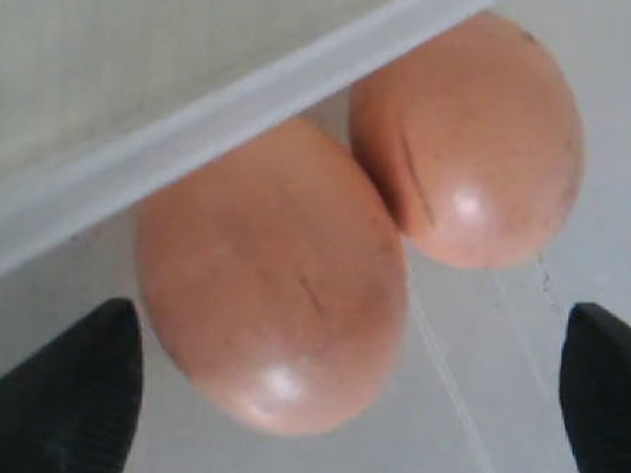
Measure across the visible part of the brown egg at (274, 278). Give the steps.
Physical span ~ 4.7 cm
Edges: (210, 163), (352, 416)
Span in pixels = sqrt((352 - 210)**2 + (416 - 163)**2) = 290 px
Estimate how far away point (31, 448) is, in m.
0.081
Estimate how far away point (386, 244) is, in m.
0.112
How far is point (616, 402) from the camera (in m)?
0.105
